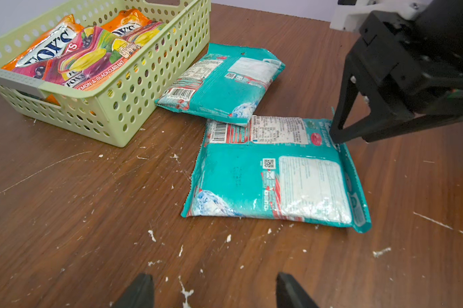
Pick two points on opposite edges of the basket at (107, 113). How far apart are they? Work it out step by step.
Physical span ≈ 31.9 cm
Edge pixels: (21, 113), (209, 12)
Apparent span = √((209 − 21)² + (113 − 12)²) = 213 px
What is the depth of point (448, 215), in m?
0.207
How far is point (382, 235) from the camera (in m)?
0.201
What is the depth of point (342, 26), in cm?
21.2
